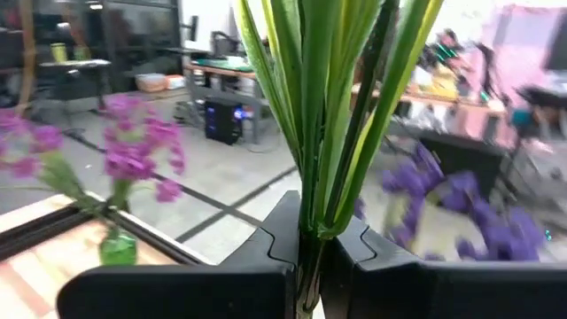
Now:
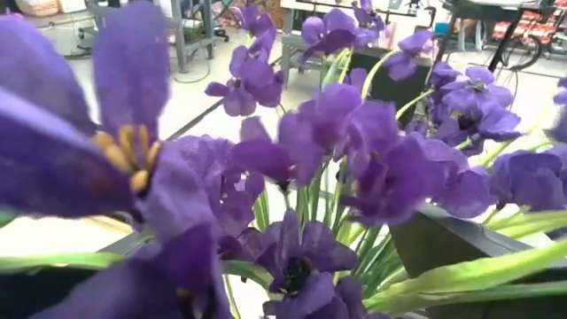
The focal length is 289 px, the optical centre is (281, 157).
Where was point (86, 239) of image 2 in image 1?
hidden
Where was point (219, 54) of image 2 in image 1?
hidden
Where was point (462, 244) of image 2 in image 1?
on the gripper
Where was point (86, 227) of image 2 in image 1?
hidden
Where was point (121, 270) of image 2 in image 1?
on the gripper
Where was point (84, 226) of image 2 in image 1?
hidden
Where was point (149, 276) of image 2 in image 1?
on the gripper
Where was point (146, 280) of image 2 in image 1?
on the gripper
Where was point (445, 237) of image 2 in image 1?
on the gripper
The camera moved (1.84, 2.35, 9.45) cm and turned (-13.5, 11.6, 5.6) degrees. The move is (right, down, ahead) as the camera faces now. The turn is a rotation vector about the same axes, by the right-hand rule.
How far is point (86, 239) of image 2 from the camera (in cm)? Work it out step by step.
Same point in image 1: hidden, so can't triangulate
Depth by eye ~ 41.2 cm
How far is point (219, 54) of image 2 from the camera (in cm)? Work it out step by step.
Same point in image 1: hidden, so can't triangulate
Depth by eye ~ 364.5 cm
